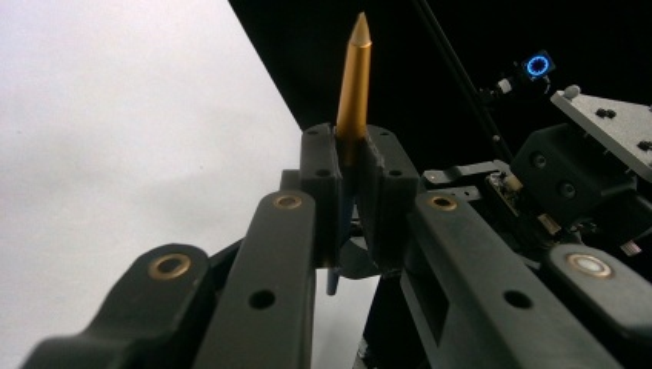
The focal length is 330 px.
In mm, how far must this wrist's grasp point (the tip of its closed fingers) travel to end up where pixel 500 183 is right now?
116

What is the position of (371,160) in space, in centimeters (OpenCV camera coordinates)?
(1.2, -0.7, 9.2)

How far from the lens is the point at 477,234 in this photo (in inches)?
2.50

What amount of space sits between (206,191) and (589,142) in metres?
0.23

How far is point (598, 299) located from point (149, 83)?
0.28 m

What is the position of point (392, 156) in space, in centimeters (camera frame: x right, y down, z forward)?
(1.8, -0.8, 9.1)

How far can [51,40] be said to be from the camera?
0.19 metres

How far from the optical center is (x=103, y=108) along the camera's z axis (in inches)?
7.86

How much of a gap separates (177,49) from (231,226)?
0.601 ft

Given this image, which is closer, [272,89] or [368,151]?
[368,151]

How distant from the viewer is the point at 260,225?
0.07m

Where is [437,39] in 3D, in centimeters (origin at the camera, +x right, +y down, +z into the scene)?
(38.5, -50.3, 114.7)

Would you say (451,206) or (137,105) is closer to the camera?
(451,206)

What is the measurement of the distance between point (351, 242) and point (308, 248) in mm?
71

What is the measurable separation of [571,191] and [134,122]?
247 millimetres

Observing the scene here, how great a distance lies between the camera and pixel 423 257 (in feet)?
0.24

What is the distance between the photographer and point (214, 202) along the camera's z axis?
0.810 feet

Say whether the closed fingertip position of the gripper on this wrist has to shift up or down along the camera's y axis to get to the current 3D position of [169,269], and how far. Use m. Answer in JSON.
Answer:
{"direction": "down", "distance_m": 0.020}

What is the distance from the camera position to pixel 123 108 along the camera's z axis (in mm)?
214

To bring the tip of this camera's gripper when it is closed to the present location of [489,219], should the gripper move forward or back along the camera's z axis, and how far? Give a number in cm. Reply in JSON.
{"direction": "forward", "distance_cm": 7.0}

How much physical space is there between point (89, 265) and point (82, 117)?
0.09 meters

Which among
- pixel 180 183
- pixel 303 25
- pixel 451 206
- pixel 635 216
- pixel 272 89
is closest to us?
pixel 451 206

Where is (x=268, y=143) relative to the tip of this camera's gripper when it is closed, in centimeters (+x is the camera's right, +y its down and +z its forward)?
(-7.1, -4.3, 27.9)

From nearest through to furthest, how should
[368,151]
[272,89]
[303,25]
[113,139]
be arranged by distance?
[368,151]
[113,139]
[272,89]
[303,25]

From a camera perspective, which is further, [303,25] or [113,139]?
[303,25]

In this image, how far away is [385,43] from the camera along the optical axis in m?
1.18

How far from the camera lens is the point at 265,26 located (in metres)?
1.21
